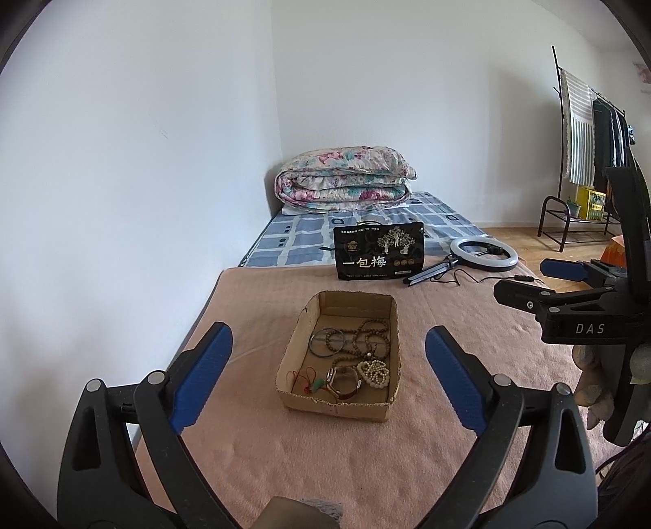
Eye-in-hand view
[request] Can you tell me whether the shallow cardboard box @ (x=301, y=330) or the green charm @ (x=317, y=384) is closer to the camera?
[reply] The green charm.
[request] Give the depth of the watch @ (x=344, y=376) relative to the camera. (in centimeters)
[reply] 38.1 cm.
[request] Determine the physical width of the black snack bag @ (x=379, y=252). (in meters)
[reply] 0.148 m.
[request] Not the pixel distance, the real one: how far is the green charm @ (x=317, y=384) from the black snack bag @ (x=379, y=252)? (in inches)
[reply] 14.7 in.
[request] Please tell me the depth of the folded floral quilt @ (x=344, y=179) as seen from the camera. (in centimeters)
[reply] 123.7 cm.
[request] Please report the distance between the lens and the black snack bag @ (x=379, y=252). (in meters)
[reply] 0.634 m.
